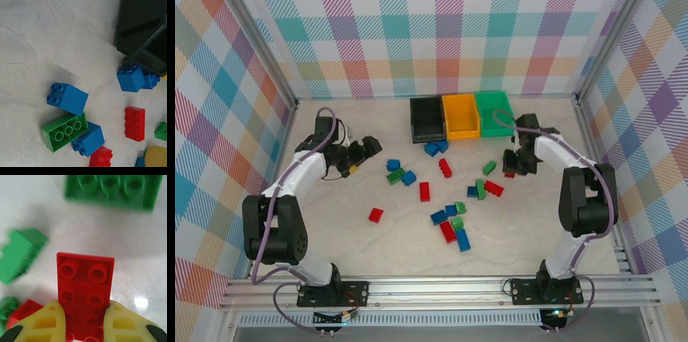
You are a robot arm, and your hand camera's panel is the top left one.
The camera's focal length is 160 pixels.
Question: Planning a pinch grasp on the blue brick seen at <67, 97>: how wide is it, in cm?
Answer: approx. 3.2 cm

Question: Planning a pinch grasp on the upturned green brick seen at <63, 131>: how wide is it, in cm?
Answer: approx. 3.6 cm

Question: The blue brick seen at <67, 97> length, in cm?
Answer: approx. 5.0 cm

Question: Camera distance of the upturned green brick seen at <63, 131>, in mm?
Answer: approx. 208 mm

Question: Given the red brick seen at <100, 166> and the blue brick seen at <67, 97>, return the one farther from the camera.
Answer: the red brick

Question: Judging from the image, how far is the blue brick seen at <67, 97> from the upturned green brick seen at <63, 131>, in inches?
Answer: approx. 1.9 in

